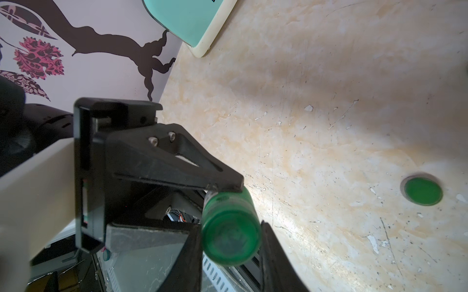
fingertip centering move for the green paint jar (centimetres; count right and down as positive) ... [+0, -1]
